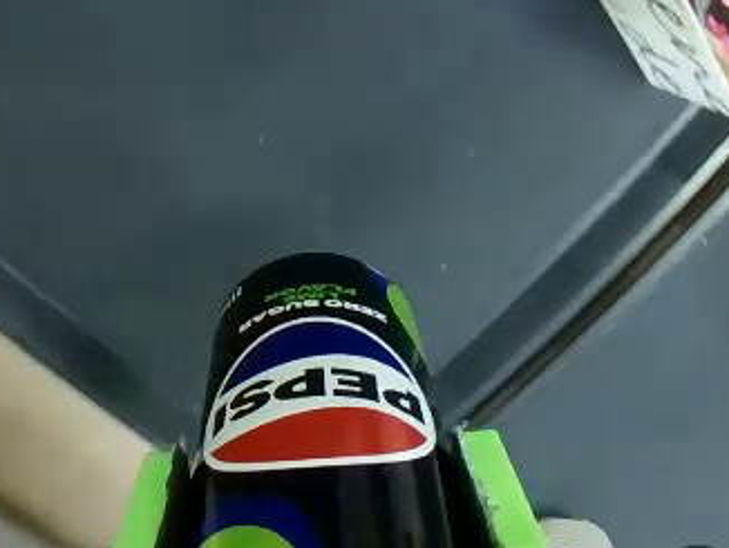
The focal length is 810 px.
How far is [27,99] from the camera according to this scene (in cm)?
21.2

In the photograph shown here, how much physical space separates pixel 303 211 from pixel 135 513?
0.14m

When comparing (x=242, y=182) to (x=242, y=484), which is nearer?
(x=242, y=484)

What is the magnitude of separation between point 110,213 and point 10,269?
0.122ft

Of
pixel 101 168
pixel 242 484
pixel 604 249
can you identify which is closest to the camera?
pixel 242 484

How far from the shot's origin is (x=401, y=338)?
159 millimetres

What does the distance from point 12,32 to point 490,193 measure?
0.16m

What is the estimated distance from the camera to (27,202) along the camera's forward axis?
22.5 centimetres

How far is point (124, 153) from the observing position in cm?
22.6

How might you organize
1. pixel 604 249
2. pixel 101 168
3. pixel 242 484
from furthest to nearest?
pixel 604 249 > pixel 101 168 > pixel 242 484

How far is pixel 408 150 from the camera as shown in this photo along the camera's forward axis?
0.25m

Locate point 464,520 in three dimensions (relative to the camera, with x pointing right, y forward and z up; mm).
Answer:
(16, 125, -39)

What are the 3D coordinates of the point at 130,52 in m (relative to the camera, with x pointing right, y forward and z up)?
(-0.065, 0.215, 0.063)

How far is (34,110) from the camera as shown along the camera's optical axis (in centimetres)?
21.4

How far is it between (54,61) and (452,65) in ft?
0.39

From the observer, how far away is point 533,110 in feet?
0.83

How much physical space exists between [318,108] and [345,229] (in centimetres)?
4.0

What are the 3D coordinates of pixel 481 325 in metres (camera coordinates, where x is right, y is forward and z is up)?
(0.042, 0.282, -0.018)

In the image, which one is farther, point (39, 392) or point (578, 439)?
point (578, 439)

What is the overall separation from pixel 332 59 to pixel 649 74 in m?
0.11

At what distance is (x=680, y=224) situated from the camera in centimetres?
28.6

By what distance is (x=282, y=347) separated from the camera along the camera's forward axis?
0.475ft
